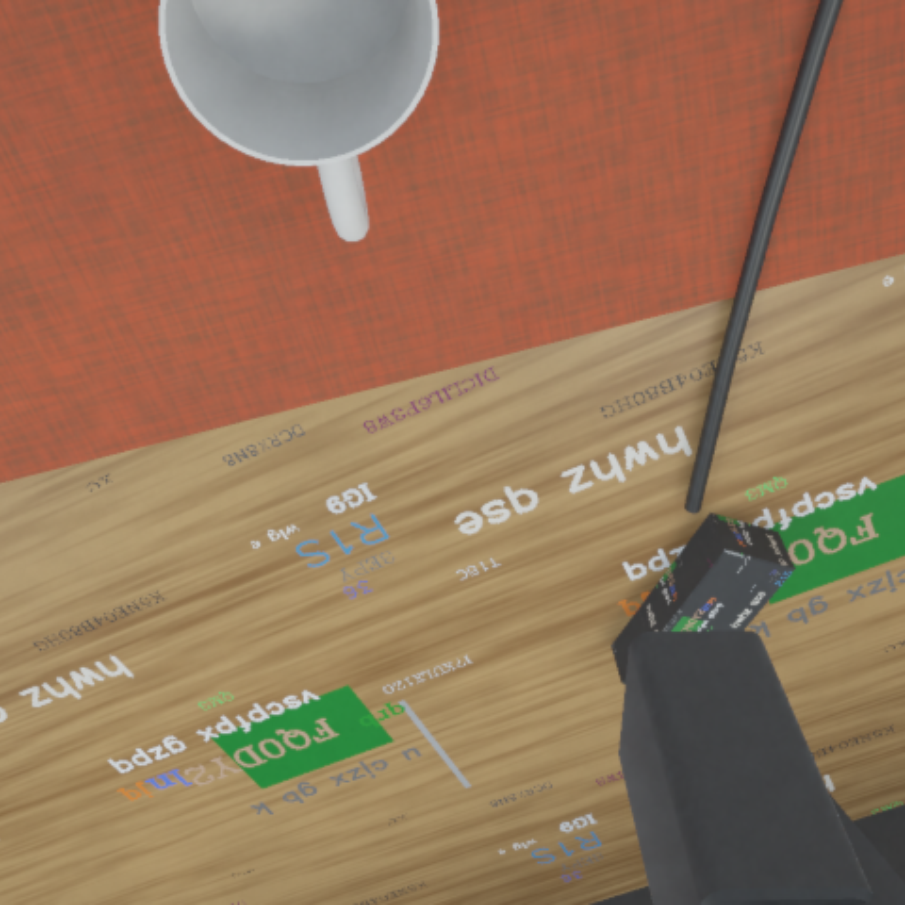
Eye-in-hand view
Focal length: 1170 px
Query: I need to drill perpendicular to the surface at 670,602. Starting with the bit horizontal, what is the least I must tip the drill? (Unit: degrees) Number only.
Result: 1
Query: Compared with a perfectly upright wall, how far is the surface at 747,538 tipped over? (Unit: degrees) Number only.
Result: 0
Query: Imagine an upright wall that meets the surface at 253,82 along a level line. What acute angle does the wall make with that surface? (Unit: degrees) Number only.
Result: 3
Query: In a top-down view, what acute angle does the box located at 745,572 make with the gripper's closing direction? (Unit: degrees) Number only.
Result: 67
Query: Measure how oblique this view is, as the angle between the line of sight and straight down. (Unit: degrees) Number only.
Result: 39
